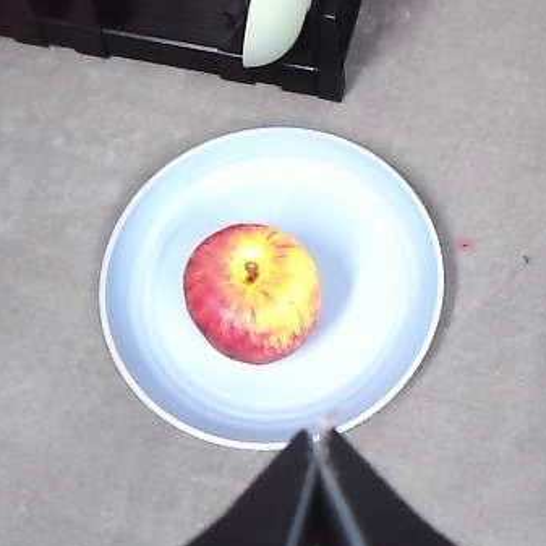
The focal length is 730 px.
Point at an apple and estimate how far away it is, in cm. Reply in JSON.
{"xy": [251, 277], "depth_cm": 37.1}
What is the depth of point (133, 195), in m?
0.47
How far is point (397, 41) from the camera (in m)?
0.50
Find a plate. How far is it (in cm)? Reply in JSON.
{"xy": [316, 187], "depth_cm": 46.2}
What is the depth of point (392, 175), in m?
0.43
